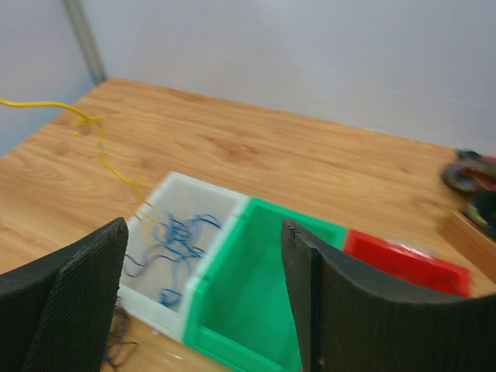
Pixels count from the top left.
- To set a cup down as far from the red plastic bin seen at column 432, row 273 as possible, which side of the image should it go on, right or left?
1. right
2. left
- 2
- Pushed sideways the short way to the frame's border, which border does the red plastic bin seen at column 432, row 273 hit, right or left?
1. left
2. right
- 2
